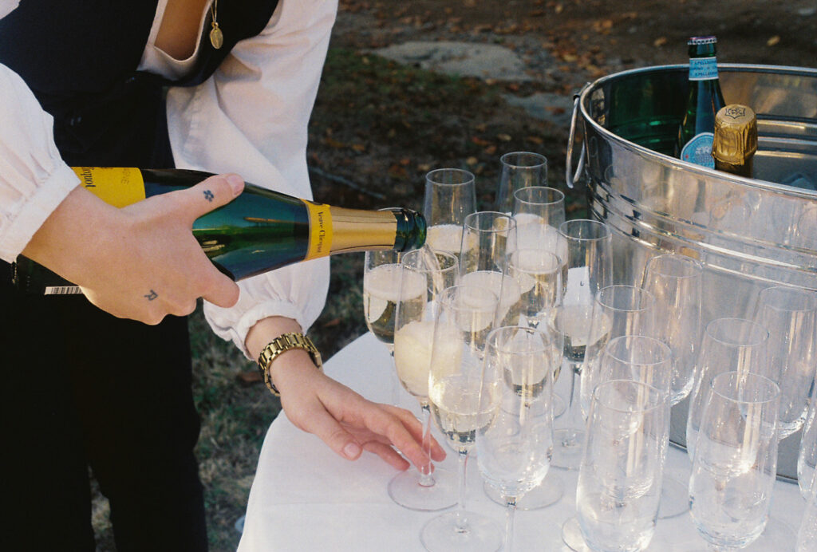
### I'm wondering whether the gold foil bottle cap @ 735,135 is less wide than 20mm.
no

### Depth to the gold wristwatch, please. A rough figure will do. Use a full sentence.
Looking through the camera, the gold wristwatch is about 1168mm away.

